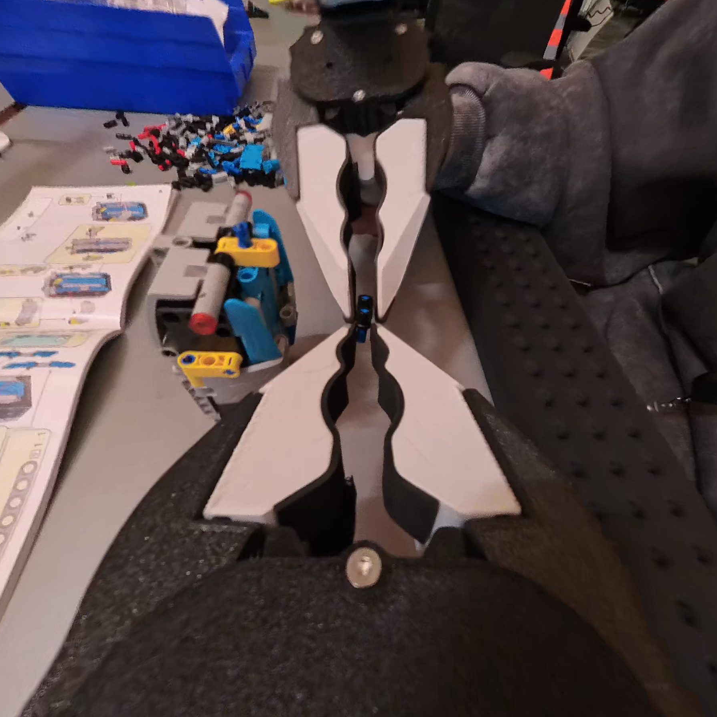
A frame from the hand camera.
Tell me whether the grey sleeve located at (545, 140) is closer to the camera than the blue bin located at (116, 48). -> yes
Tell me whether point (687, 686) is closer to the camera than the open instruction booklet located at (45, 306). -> yes
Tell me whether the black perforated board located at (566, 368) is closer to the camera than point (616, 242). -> yes
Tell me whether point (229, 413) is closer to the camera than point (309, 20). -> yes
